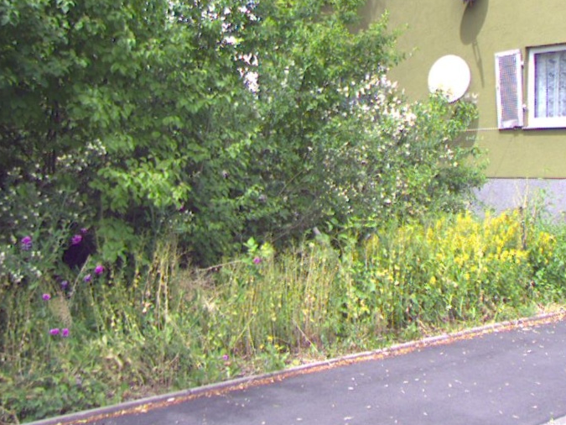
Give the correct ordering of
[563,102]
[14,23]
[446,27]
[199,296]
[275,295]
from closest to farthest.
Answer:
1. [14,23]
2. [275,295]
3. [199,296]
4. [563,102]
5. [446,27]

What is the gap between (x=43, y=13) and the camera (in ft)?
20.2

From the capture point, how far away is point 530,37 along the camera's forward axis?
1458 cm

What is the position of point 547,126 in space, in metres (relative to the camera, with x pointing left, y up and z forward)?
(-4.38, 1.40, 14.43)

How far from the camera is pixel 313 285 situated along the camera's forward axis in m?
7.10

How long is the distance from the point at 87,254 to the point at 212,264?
1.66 m

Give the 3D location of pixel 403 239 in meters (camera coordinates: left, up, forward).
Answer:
(-1.09, -0.24, 7.88)

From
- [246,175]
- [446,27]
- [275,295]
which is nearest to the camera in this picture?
[275,295]

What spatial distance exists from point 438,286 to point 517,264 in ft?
5.02

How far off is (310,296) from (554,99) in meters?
9.22

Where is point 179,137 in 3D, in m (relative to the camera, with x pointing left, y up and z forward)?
(0.89, 0.61, 6.98)

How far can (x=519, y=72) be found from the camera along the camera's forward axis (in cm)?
1468

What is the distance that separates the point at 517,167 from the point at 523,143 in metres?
0.41

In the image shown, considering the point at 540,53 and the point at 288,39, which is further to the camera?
the point at 540,53

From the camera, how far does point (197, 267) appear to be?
7393 mm

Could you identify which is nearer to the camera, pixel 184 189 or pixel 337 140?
pixel 184 189

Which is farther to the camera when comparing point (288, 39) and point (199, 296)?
point (288, 39)

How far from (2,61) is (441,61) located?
10588 millimetres

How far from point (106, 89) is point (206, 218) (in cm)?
150

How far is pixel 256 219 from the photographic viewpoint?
839 cm

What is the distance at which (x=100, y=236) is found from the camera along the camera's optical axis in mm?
6484

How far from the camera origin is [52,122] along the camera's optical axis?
720 centimetres

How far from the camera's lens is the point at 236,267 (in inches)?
263
